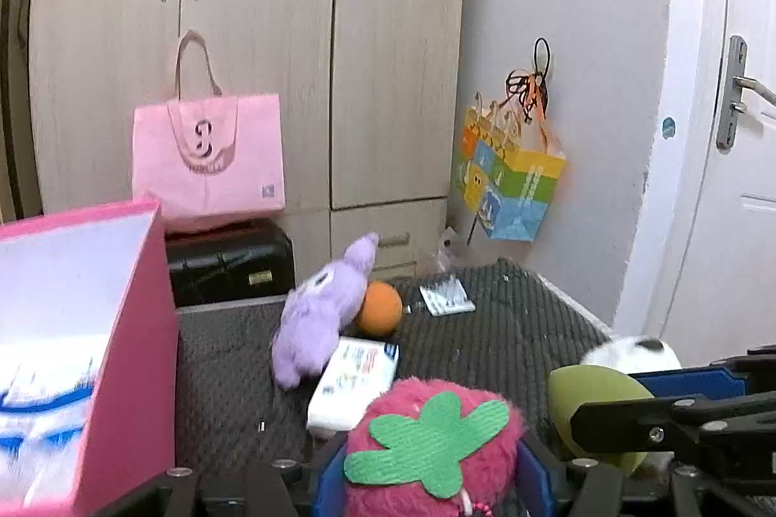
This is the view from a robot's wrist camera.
1. To sit in the horizontal centre of the image, should the pink box at (x=84, y=271) move right or left?
(a) left
(b) right
(b) right
2. For the purple plush to end up at the pink box at (x=84, y=271), does it shift right or left?
(a) right
(b) left
(b) left
3. To end up at the pink box at (x=84, y=271), should the small white box at (x=360, y=369) be nudged left or right?
(a) right
(b) left
(b) left
4. Direction in the image for moving the pink box at (x=84, y=271) to the small white box at (x=360, y=369)? Select up or down.
(a) down
(b) up
(a) down
